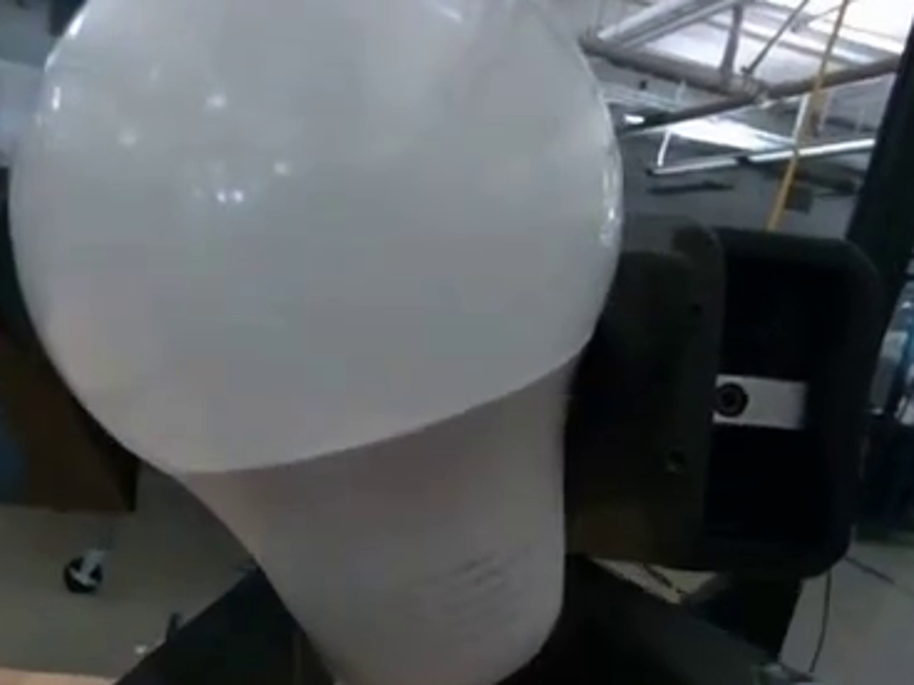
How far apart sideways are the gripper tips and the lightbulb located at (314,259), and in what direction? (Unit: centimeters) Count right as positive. -1.3
